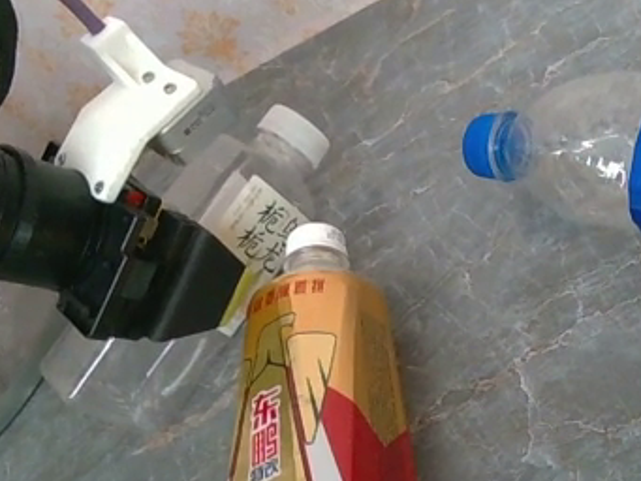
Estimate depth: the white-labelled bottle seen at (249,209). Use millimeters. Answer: 391
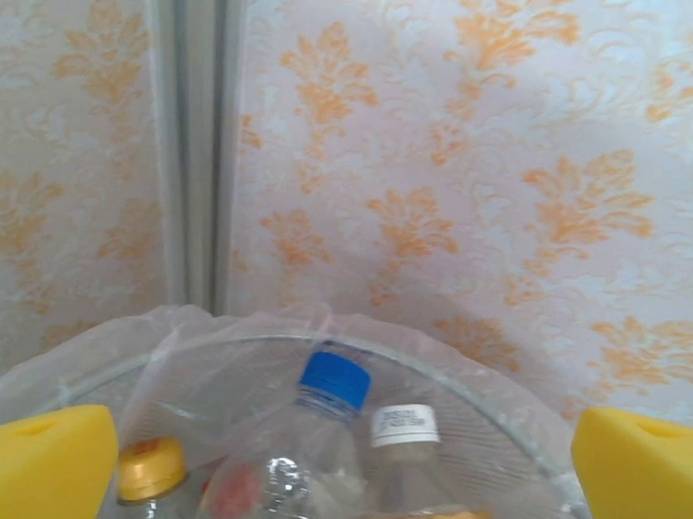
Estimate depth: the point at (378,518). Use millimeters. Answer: 178
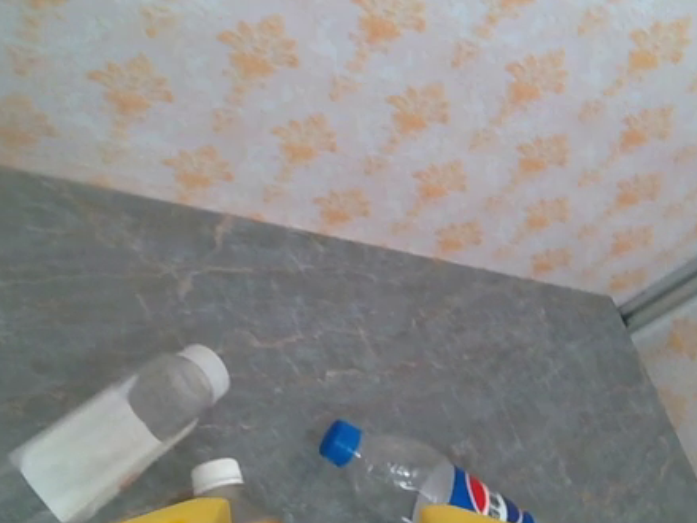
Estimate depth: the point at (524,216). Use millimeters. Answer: 663
